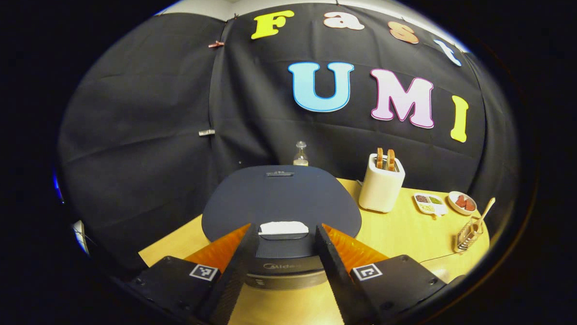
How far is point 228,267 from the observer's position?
0.073 meters

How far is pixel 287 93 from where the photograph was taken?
2.409 ft

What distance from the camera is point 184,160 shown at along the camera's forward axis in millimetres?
739

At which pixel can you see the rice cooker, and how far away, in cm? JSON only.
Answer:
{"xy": [281, 201], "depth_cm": 21.2}

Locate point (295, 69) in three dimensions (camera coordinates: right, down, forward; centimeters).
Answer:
(3.6, -54.9, 67.4)

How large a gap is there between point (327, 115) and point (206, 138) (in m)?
0.723

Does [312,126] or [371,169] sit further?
[312,126]

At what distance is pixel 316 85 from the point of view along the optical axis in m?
0.672

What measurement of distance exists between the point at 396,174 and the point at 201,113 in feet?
3.388

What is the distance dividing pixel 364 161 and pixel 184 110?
1.029 meters

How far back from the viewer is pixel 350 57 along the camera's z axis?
55.6cm

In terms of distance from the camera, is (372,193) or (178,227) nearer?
(372,193)

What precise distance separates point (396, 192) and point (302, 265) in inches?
16.82

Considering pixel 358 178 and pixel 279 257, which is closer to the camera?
pixel 279 257

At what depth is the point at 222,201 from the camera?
0.205m

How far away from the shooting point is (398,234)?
0.327 metres

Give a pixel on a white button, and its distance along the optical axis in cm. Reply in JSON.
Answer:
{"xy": [283, 227], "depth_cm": 16.1}

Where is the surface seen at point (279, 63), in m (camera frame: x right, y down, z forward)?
(-0.049, -0.618, 0.688)

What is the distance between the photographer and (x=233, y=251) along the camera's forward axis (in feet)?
0.317
